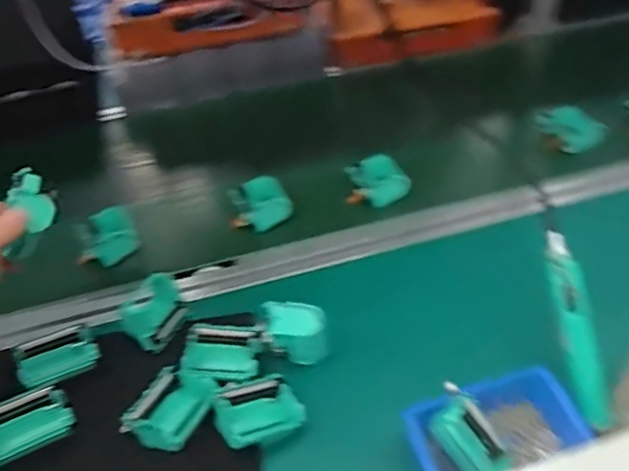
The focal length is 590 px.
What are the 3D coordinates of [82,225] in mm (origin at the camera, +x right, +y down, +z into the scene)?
(-308, -13, 807)

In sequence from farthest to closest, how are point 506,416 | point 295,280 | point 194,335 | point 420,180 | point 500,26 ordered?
point 500,26 > point 420,180 > point 295,280 > point 194,335 > point 506,416

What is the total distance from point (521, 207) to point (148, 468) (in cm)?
54.7

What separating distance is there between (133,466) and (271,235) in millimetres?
339

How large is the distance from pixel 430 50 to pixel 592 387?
792 mm

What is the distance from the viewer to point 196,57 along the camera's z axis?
1031 mm

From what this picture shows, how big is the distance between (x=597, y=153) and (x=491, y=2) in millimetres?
383

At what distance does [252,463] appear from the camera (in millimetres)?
545

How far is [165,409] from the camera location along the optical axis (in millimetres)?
576

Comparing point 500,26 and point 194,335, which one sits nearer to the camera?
point 194,335

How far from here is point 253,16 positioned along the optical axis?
1.021m

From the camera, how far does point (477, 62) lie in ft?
3.962

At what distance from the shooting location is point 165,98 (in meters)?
1.061

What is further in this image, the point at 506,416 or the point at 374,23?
the point at 374,23

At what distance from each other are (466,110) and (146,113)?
2.212ft

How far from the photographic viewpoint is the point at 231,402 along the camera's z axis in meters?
0.564

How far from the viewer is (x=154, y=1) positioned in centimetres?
105.3

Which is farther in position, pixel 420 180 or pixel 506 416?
pixel 420 180

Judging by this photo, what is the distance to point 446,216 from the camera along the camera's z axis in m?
0.800

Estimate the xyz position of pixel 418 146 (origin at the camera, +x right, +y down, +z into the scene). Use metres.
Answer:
(0.174, -0.150, 0.979)

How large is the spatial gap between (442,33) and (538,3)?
20.7 centimetres

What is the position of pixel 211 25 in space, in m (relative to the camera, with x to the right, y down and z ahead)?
(-0.174, -0.358, 1.016)

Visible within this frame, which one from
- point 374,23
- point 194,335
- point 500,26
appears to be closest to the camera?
point 194,335
